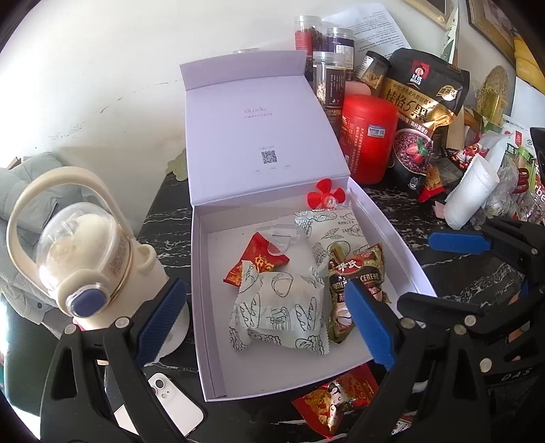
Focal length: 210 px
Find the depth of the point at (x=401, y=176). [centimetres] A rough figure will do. 34 cm, roughly.
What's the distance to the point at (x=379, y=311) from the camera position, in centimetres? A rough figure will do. It's 7 cm away.
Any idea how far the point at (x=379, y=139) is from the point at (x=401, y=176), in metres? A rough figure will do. About 0.10 m, straight-line.
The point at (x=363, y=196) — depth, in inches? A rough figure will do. Estimated at 10 in.
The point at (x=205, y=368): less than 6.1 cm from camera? No.
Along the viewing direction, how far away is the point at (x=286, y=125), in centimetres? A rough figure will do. The depth is 29 cm.
